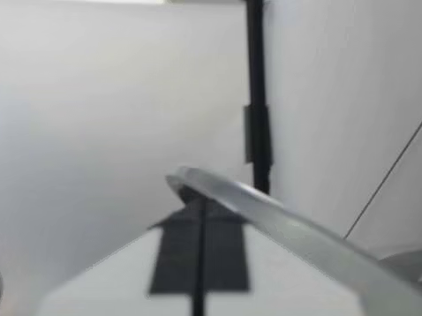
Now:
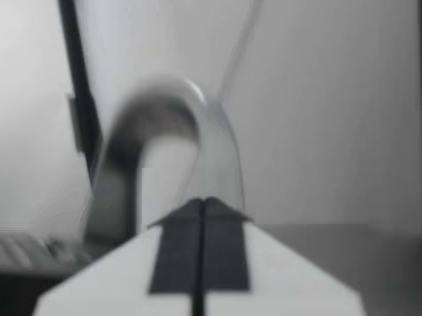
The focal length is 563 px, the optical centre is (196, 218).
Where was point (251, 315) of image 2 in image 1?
moved
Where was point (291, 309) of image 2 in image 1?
on the gripper
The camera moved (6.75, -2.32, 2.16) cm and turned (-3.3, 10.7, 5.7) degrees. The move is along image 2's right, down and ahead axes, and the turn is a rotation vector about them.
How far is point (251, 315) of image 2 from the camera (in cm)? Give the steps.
In image 1: it moved, so can't triangulate
Estimated depth ≈ 6.9 cm
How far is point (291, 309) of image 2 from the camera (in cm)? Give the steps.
In image 1: it moves with the camera, so can't triangulate
Estimated depth ≈ 7.0 cm
